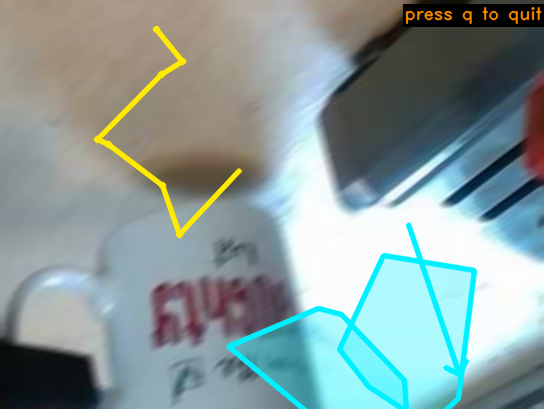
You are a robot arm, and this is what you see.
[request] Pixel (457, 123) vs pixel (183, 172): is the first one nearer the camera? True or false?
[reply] true
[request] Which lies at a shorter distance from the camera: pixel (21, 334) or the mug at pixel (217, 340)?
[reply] the mug at pixel (217, 340)
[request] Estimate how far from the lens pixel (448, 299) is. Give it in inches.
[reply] 23.8 inches
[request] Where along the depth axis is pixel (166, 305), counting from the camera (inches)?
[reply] 18.7 inches
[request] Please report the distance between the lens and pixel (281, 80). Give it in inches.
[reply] 18.7 inches
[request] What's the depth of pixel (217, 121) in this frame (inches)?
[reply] 19.6 inches
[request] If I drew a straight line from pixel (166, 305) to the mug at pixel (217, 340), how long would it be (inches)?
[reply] 1.0 inches
